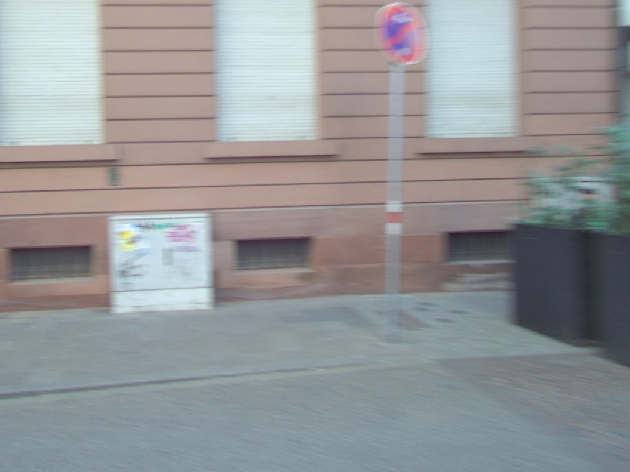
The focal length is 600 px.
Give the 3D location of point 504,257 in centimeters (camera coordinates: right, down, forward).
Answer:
(239, 25, 828)

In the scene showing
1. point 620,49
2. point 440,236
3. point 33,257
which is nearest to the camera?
point 33,257

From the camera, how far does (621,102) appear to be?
843 centimetres

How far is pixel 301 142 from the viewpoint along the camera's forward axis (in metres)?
7.22

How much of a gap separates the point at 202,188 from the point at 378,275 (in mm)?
2414

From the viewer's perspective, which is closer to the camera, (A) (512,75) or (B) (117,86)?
(B) (117,86)

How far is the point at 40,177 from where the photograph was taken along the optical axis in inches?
255

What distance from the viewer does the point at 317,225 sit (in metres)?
7.36

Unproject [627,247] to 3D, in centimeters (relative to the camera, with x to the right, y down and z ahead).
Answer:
(236, 6, 510)

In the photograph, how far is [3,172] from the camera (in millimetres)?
6347

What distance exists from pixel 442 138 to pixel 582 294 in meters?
2.75

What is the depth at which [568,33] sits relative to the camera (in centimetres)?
812

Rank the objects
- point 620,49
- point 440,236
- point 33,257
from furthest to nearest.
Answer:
point 620,49, point 440,236, point 33,257

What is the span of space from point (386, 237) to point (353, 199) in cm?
61

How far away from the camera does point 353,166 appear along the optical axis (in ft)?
24.6

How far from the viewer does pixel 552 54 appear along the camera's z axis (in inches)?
319

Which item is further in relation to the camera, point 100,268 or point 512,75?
point 512,75

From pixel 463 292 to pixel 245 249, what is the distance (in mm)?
2757

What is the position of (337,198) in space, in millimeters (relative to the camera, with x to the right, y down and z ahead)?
(260, -452, 7460)

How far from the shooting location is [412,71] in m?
7.61

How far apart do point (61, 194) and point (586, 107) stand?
22.0 ft

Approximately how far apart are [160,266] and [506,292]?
4316 millimetres
